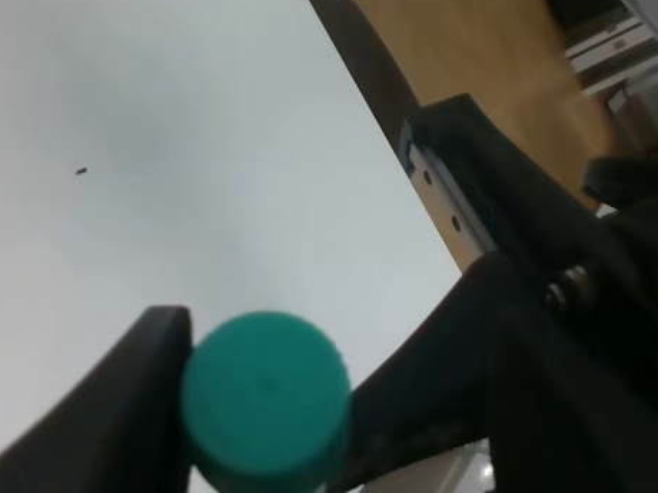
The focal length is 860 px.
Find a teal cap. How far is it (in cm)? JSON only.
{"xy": [266, 392], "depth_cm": 10.7}
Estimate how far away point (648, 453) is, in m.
0.08
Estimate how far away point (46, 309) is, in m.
0.39
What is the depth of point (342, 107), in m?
0.63
